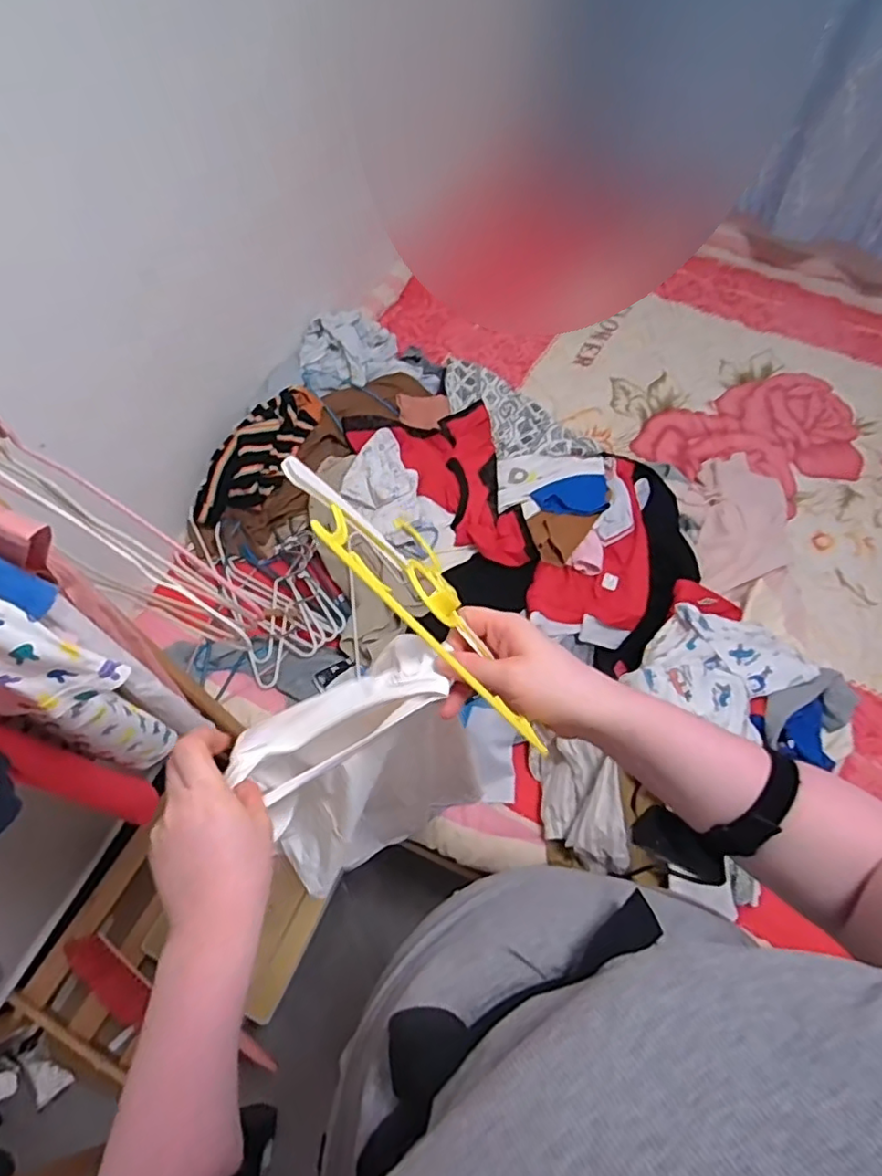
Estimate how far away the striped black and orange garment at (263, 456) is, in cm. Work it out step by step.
Edge pixels: (310, 392), (198, 527)
True size ~ 34.0 cm
Size in the image = sqrt((310 - 198)**2 + (527 - 392)**2) = 175 px
Focal length ~ 600 px
Depth = focal length * true size / size in the image = 600 * 34.0 / 175 = 116.6 cm
